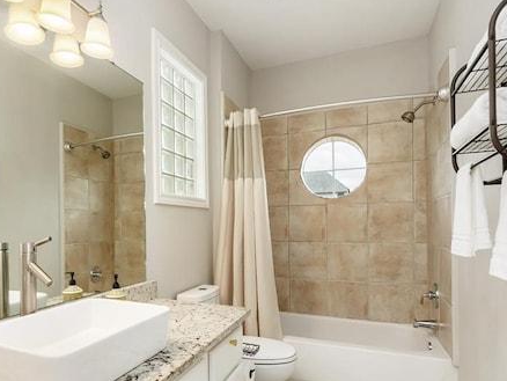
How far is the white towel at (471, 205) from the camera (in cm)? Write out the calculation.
Opposite edges: (470, 164), (470, 257)
True size ~ 32.8 cm
Apparent size = 257 - 164 = 93 px
Focal length ~ 340 px
Distance = focal length * true size / apparent size = 340 * 32.8 / 93 = 119.9 cm
